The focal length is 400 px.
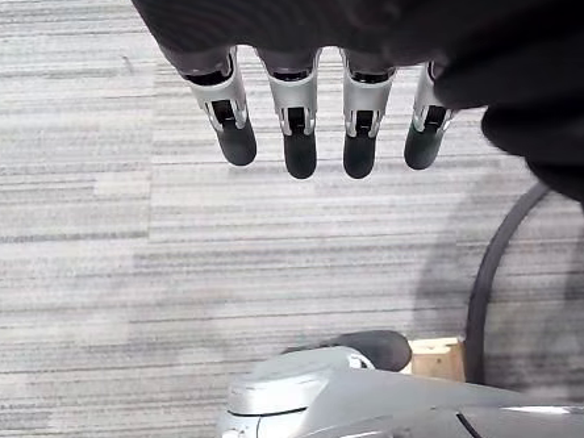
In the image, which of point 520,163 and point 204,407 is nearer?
point 204,407

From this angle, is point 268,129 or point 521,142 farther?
point 268,129

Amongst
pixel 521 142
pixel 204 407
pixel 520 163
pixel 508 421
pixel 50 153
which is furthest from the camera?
pixel 50 153

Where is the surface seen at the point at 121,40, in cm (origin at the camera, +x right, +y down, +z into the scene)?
(-25.8, -27.1, 69.6)

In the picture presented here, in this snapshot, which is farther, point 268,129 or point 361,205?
point 268,129

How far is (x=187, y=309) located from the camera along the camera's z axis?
1.899 ft

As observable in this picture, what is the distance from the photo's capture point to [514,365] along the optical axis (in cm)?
51.6

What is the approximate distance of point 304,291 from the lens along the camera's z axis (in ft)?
1.87

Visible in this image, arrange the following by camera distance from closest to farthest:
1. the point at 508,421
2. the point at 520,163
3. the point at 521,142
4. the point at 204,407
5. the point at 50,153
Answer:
the point at 521,142, the point at 508,421, the point at 204,407, the point at 520,163, the point at 50,153

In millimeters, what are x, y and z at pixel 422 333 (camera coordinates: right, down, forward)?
(189, 165, 543)

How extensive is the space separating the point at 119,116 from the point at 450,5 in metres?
0.68

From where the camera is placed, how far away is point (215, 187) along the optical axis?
62.4cm

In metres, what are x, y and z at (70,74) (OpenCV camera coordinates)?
(-0.331, -0.214, 0.685)

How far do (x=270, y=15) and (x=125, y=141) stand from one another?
2.057 ft

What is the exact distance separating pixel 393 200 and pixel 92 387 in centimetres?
50.2

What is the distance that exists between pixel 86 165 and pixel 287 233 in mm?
313

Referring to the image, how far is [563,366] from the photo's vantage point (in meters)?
0.51

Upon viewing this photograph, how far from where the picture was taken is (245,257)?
0.59m

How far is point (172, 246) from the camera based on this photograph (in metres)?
0.60

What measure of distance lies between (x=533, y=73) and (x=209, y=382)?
0.57 m

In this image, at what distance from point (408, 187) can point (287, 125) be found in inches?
18.55

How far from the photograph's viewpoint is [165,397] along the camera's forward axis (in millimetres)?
552

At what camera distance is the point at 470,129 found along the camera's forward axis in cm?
62.1
